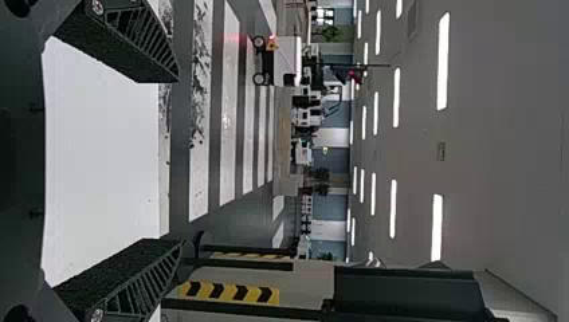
### Camera-to-pixel column 467, row 161 range?
Around 3.20 m.

### Which sits further from the lens, pixel column 244, row 36 or pixel column 511, row 271?
Pixel column 244, row 36, it's more distant.

### Tell me how far into the scene pixel column 404, row 26 sits, measured from the camera.
5.87 m.

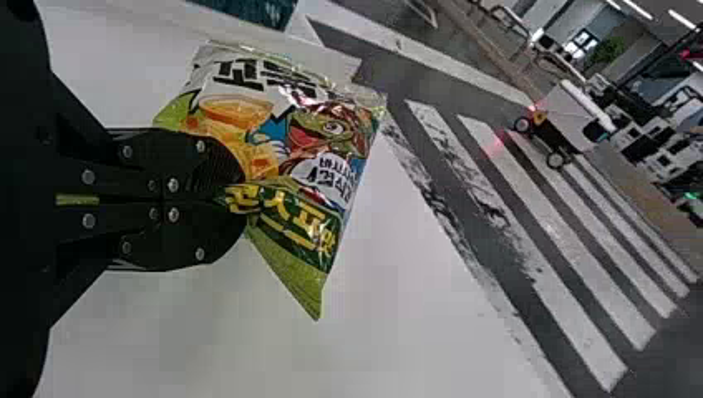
### Camera-to-pixel column 397, row 146 range?
Around 2.28 m.

### Which sits further from the lens, pixel column 645, row 223 or pixel column 531, row 58?
Pixel column 531, row 58, it's more distant.

### Tell me how far into the scene pixel column 579, row 131 sits, measured from the camera.
3.74 m.

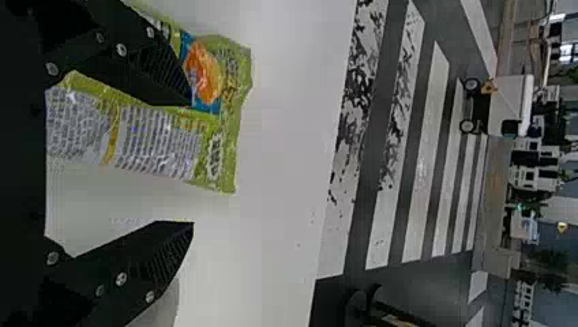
### Camera-to-pixel column 475, row 157 range?
Around 4.76 m.

### Which sits further from the lens, pixel column 397, row 266 or pixel column 130, row 161?
Pixel column 397, row 266, it's more distant.

### Tell me how far into the scene pixel column 375, row 247 sits, measured from the camera.
2.36 m.

